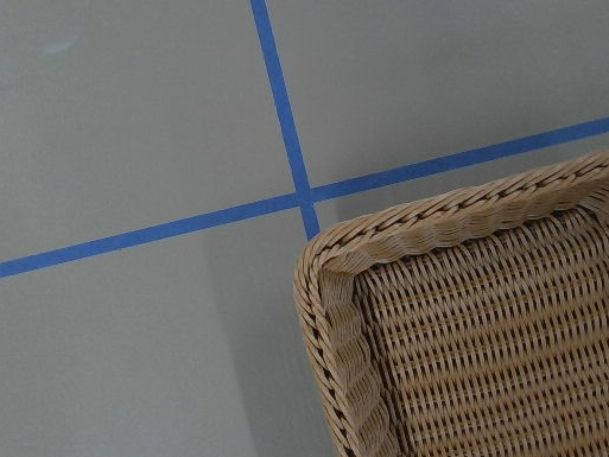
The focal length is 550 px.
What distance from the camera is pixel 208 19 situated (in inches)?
15.00

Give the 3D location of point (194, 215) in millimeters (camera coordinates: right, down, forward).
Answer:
(-77, -9, 383)

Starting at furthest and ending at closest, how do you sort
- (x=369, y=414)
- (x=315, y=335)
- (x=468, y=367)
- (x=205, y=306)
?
(x=205, y=306), (x=468, y=367), (x=369, y=414), (x=315, y=335)

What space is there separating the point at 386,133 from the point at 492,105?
0.076m

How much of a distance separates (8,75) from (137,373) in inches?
9.00

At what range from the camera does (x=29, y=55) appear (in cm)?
37.9

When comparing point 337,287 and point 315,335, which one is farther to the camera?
point 337,287

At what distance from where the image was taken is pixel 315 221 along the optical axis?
38.4cm

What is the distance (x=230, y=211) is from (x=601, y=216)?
24.3cm

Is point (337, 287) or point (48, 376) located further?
point (48, 376)

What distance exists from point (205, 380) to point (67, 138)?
195 mm

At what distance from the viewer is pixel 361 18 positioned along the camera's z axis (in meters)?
0.383

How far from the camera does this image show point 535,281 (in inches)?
14.15

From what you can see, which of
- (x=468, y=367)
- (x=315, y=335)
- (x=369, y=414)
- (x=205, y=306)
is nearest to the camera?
(x=315, y=335)

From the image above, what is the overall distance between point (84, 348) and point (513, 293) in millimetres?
291

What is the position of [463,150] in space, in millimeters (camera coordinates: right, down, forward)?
(110, -55, 385)

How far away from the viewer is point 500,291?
1.178 feet

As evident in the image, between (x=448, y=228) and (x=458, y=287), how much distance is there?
5.2cm

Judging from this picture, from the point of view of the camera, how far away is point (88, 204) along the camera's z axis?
381mm

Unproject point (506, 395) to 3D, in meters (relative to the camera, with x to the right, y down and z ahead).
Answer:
(0.128, 0.107, 0.360)

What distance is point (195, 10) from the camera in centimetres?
38.1

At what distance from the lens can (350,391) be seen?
0.318 m

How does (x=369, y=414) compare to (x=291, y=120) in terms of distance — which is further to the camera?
(x=291, y=120)
